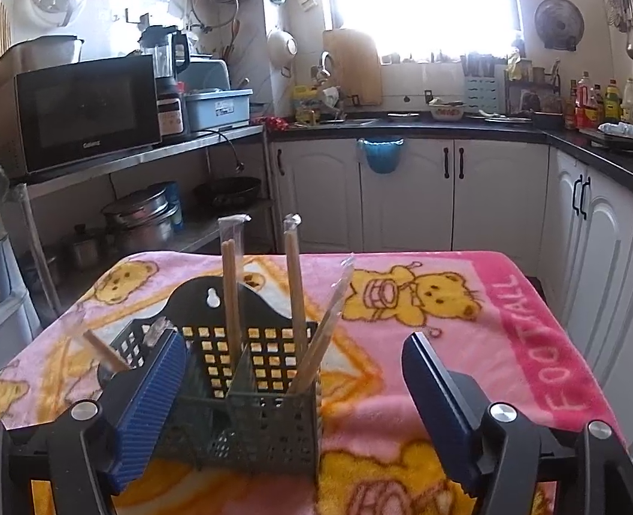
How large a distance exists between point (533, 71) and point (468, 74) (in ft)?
1.212

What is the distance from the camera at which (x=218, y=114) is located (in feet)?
4.538

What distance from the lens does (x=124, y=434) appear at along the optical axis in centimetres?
6.8

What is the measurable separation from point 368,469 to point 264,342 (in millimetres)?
146

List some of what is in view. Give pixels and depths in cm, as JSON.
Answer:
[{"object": "pink bear blanket", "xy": [476, 318], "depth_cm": 46.7}, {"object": "microwave", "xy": [87, 108], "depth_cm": 73.7}, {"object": "dark perforated utensil basket", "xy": [243, 408], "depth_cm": 24.5}]

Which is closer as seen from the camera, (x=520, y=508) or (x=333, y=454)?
(x=520, y=508)

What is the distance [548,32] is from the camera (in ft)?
4.469

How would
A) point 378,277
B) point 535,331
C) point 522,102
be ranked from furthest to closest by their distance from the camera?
point 522,102
point 378,277
point 535,331

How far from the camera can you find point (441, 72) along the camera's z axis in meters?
1.728

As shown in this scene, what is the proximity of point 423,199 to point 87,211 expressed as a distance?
1.347m

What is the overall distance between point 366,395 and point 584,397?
0.810ft

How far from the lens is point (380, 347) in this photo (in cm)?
43.9

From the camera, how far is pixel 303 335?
11.50 inches

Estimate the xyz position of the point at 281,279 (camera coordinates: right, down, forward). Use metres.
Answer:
(-0.059, 0.037, 0.630)

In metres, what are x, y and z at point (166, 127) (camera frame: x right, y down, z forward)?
(-0.496, -0.431, 1.095)

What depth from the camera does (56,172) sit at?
729mm

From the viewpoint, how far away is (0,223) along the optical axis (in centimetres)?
63.8

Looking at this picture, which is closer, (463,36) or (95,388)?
(95,388)
